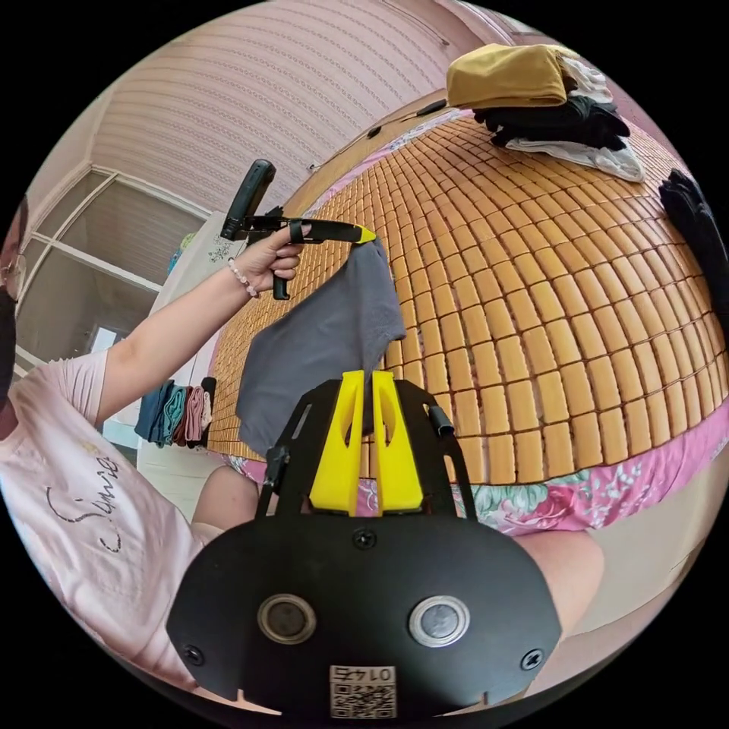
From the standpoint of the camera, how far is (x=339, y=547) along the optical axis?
0.138 ft

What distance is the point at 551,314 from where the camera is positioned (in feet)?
0.406

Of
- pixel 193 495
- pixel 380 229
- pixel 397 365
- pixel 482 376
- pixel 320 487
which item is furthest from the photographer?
pixel 193 495

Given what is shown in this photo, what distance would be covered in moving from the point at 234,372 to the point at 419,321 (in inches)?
24.57

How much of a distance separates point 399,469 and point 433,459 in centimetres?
1.3

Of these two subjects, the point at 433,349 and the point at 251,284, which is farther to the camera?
the point at 251,284

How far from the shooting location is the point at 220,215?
122.0 cm

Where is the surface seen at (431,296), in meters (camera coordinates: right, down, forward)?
(0.069, -0.079, 0.206)

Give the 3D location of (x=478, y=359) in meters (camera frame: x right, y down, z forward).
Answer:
(0.093, -0.011, 0.159)

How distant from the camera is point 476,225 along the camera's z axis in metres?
0.185

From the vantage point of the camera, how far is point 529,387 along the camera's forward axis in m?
0.127

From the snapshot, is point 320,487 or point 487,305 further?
point 487,305

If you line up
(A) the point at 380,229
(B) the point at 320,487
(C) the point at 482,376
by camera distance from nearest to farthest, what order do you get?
(B) the point at 320,487 → (C) the point at 482,376 → (A) the point at 380,229

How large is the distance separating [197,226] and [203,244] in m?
0.287

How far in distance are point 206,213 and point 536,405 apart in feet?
7.127

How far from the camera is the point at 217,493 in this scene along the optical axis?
0.408 meters

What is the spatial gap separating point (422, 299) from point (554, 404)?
15.8cm

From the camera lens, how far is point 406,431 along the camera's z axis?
0.080m

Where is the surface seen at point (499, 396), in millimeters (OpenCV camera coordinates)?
(101, 17, 141)

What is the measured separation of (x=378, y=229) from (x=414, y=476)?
0.365 metres

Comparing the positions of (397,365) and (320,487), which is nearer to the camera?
(320,487)

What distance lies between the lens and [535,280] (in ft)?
0.446

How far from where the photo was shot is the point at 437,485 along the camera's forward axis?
0.200 feet
